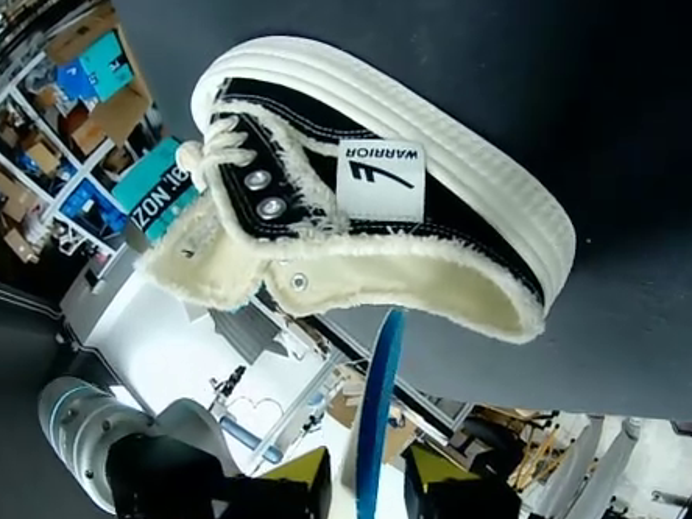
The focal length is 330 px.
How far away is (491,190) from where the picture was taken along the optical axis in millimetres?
122

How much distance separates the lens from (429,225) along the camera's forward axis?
4.83 inches

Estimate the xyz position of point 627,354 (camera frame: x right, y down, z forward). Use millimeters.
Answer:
(168, 47, 136)

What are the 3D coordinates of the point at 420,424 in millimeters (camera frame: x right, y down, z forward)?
(345, 760, 1355)

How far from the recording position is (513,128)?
116mm

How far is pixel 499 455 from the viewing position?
1979 mm

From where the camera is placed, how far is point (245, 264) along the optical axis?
0.191 metres

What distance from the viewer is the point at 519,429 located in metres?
2.078

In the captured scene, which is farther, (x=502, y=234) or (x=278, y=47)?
(x=278, y=47)

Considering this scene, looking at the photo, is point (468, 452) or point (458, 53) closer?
point (458, 53)

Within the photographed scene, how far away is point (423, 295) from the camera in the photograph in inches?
6.87

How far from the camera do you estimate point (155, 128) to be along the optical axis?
2.287 metres

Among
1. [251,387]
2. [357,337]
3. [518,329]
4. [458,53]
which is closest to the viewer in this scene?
[458,53]

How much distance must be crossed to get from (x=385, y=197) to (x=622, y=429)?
6.573 ft

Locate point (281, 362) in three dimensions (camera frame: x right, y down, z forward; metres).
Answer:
(-0.597, 0.919, 2.832)

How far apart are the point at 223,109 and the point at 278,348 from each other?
2924mm

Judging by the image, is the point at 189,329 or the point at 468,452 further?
the point at 189,329

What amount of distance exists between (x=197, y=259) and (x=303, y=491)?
148 mm

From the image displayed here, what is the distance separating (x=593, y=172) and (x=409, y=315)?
298 mm

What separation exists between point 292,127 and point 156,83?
37.0 centimetres

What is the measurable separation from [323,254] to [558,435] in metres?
3.264

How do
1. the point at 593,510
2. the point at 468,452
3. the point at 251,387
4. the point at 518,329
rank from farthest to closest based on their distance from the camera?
the point at 251,387
the point at 468,452
the point at 593,510
the point at 518,329

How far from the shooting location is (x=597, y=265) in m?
0.125
